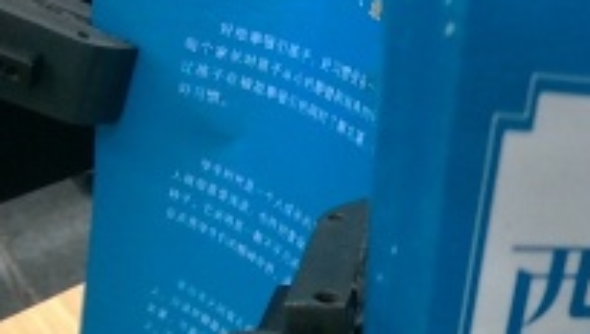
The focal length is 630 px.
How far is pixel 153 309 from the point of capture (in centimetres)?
18.3

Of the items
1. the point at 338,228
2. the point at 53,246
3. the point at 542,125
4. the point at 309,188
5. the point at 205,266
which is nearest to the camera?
the point at 542,125

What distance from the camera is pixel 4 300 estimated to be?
140.1cm

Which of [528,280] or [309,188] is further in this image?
[309,188]

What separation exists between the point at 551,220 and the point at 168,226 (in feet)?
0.450

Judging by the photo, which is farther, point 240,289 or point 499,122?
point 240,289

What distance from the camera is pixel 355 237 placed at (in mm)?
92

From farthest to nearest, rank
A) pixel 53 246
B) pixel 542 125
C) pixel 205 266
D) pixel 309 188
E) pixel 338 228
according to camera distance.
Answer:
pixel 53 246 > pixel 205 266 > pixel 309 188 > pixel 338 228 > pixel 542 125

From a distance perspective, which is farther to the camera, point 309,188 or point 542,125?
point 309,188

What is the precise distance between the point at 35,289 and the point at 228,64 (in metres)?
1.391

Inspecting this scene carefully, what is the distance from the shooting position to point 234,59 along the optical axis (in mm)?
155

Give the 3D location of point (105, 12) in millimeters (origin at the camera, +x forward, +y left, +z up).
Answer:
(173, 47, 39)

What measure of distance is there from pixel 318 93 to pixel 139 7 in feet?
0.179

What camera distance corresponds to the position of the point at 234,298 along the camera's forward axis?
164 millimetres

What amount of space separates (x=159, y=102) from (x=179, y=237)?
3.5 centimetres

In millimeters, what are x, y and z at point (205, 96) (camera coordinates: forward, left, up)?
(161, 21, 17)

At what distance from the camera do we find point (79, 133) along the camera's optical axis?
1504 mm

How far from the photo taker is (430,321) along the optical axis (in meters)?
0.053

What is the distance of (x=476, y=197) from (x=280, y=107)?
0.104 meters

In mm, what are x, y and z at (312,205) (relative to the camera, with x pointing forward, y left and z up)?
(146, -4, -9)

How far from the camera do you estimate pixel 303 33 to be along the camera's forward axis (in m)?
0.144

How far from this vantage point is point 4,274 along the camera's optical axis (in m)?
1.467

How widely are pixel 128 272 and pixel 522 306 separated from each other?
0.495 ft
